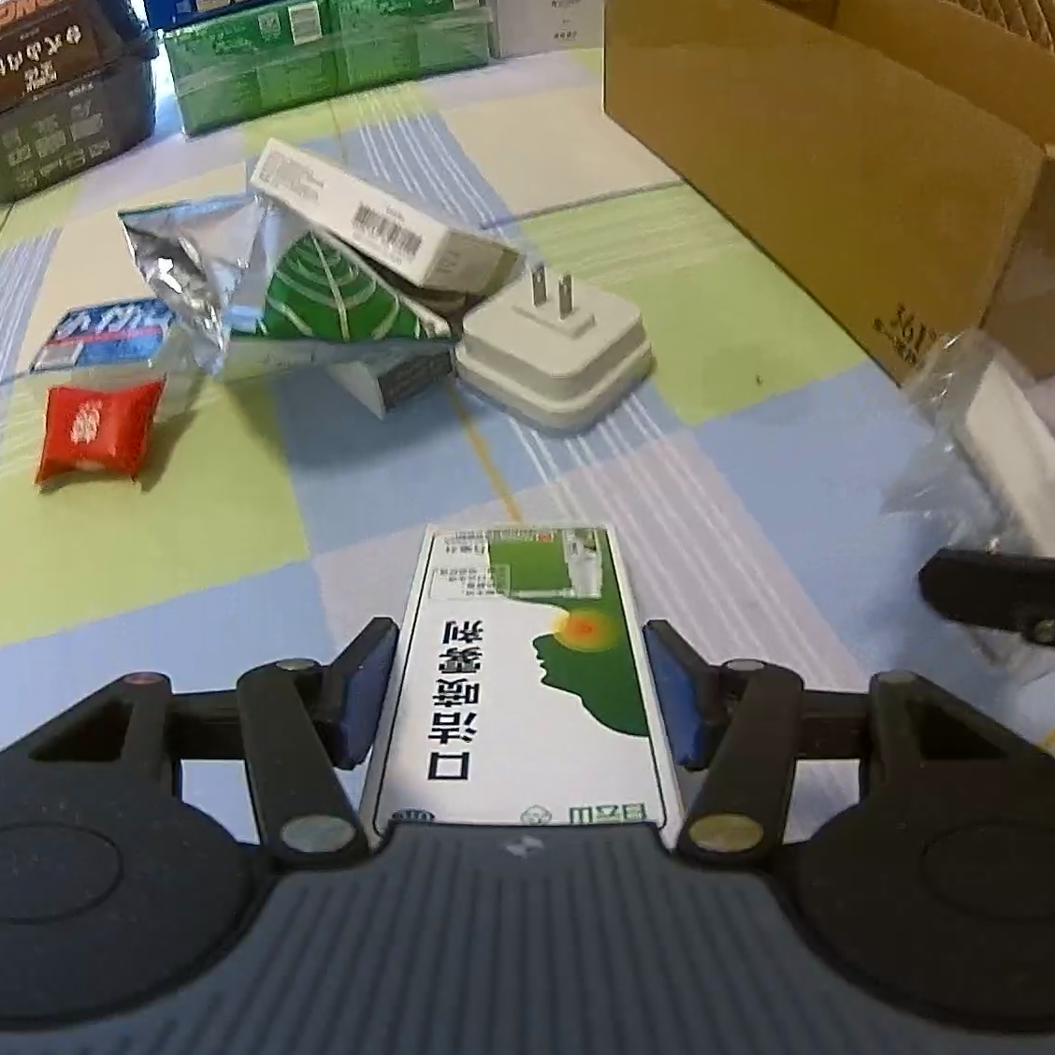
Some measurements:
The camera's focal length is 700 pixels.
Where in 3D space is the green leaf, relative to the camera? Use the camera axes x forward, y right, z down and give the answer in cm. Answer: 22.5, -7.1, -5.4
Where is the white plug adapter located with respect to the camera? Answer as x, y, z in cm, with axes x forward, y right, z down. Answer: 25.2, 1.2, -4.0
